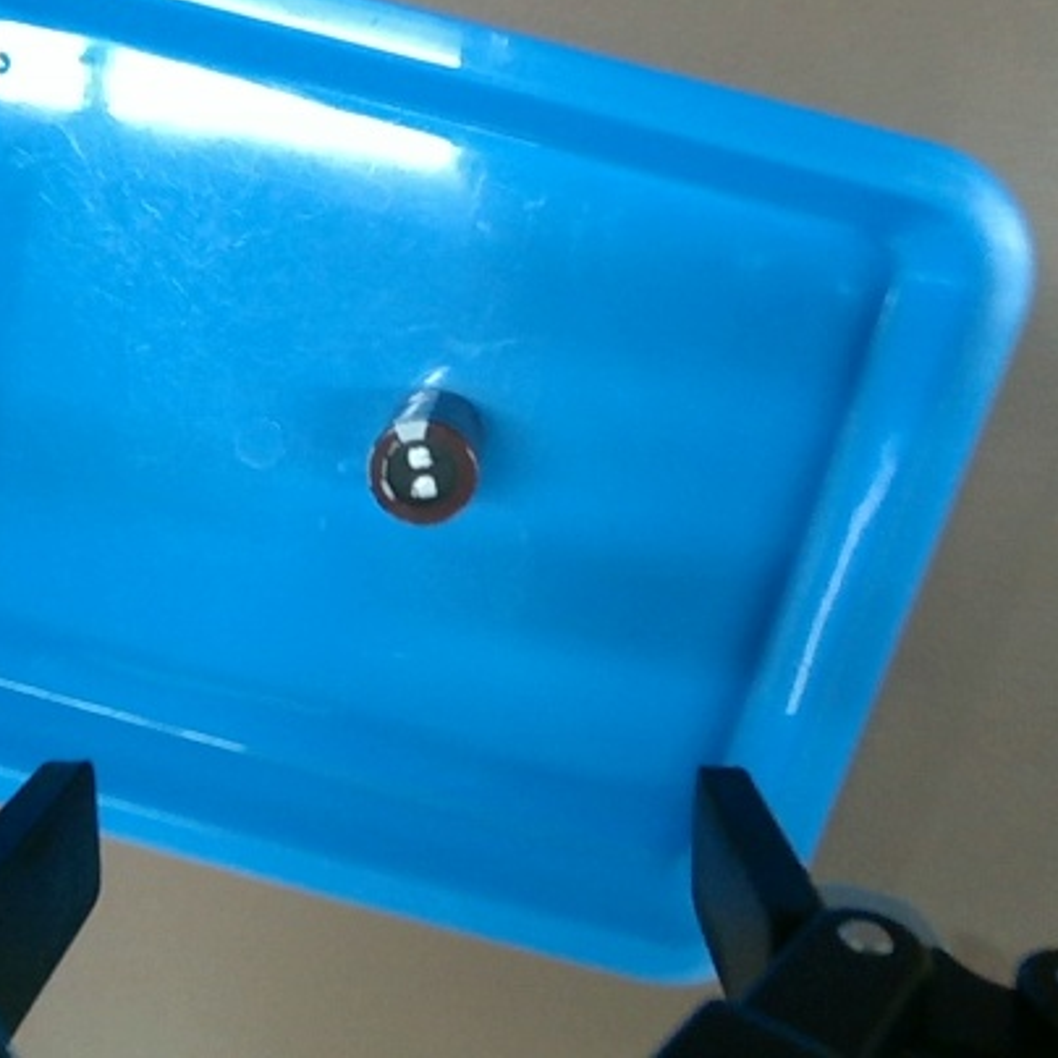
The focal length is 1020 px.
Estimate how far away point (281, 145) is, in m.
0.296
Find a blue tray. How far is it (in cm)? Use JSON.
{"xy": [155, 213], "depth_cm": 30.3}
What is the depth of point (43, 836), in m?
0.132
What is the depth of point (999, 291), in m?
0.264
